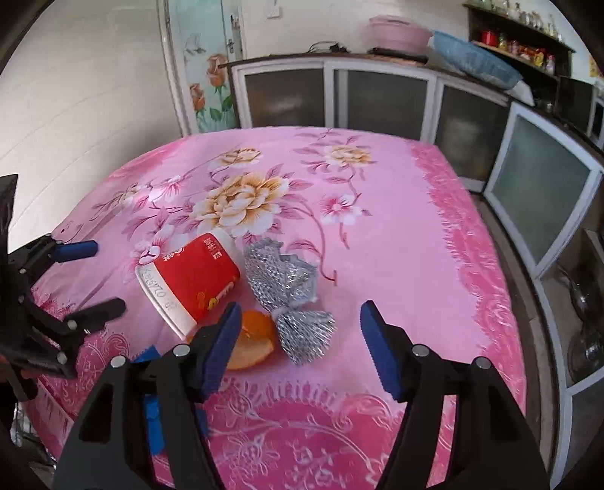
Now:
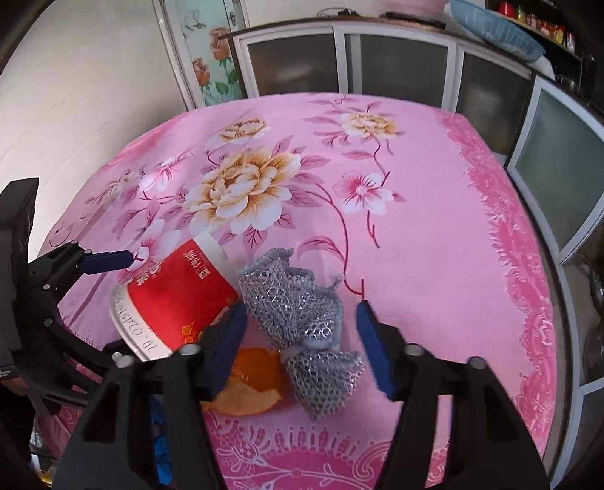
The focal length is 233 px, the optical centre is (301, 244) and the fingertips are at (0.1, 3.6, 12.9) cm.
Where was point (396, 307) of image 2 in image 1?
[362, 290]
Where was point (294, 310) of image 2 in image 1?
[283, 280]
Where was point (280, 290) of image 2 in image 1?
[273, 266]
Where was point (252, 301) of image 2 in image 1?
[252, 275]
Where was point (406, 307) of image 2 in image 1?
[370, 289]
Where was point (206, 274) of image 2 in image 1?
[219, 256]
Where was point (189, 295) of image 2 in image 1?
[204, 270]
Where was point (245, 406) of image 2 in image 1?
[242, 361]
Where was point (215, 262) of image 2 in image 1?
[226, 248]
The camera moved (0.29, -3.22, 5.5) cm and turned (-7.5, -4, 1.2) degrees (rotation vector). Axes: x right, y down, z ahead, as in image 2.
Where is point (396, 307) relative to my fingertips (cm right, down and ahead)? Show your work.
Match in image 1: (362, 290)
Lens distortion: too large to triangulate
Depth ≈ 15.5 cm
Right of the camera ≈ 6.9 cm
Down from the camera ≈ 4.6 cm
From the fingertips = (right, down, depth) - fingertips = (6.9, 4.6, 15.5) - (0.1, 3.6, 12.9) = (6.8, 1.0, 2.6) cm
Between the fingers? no
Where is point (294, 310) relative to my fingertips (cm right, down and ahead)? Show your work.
Match in image 1: (283, 280)
Lens distortion: small
Corrected for the turn = (283, 280) rotated by (7.5, 4, -1.2) degrees = (300, 249)
Parallax in y = 249 - 310 = -61 px
Pixels from centre = 249 - 244 = 5 px
Depth = (focal length × move down - pixels from centre × move ahead) / parallax = (233 × (-3.22) - 5 × 5.5) / (-61) = (-750.26 - 27.5) / (-61) = -777.76 / (-61) = 12.8 cm
Right of the camera = (x - centre x) × depth / focal length = (294 - 301) × 12.8 / 233 = -0.4 cm
Down from the camera = (y - centre y) × depth / focal length = (310 - 244) × 12.8 / 233 = 3.6 cm
From the fingertips = (right, down, depth) - fingertips = (-0.4, 3.6, 12.8) - (0.1, 3.6, 12.9) = (-0.5, 0.0, -0.1) cm
Between the fingers? yes
